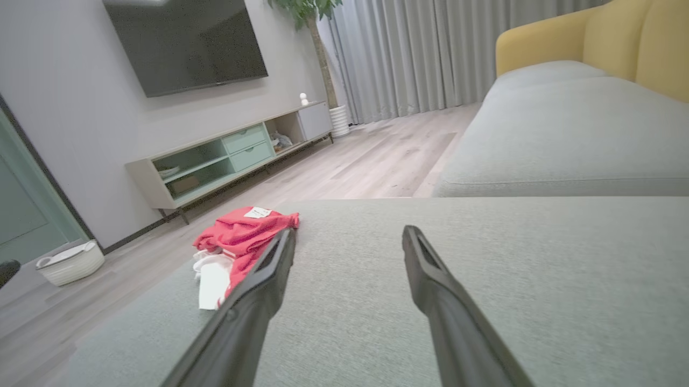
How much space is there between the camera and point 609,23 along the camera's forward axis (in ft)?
4.145

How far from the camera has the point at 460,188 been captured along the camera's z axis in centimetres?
56.0

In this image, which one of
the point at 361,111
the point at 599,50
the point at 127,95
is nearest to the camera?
the point at 599,50

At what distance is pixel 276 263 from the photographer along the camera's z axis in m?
0.086

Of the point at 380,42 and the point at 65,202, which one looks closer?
the point at 65,202

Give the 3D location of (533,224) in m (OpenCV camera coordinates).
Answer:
(0.211, 0.010, 0.295)

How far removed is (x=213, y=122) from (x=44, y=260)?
1.521 m

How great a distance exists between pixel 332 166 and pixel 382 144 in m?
0.586

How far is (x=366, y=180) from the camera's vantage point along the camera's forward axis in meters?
1.728

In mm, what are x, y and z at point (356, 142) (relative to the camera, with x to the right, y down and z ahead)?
(122, -809, 2921)

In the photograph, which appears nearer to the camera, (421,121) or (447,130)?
(447,130)

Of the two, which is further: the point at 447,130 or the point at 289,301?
the point at 447,130

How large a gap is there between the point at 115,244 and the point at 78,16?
4.912 feet

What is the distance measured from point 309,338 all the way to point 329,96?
344.3 centimetres

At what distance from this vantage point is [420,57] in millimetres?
3220

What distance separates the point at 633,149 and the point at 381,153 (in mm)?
1804

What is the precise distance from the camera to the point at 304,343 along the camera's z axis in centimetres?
23.8

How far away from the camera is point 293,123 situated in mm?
2738

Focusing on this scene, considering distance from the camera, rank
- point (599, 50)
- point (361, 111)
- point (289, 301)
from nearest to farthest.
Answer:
point (289, 301) → point (599, 50) → point (361, 111)

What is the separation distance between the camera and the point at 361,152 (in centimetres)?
240.3

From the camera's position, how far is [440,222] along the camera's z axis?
0.352 m

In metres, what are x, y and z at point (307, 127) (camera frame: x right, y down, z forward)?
(-0.388, -0.925, 2.770)

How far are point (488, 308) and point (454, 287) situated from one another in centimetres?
17.1
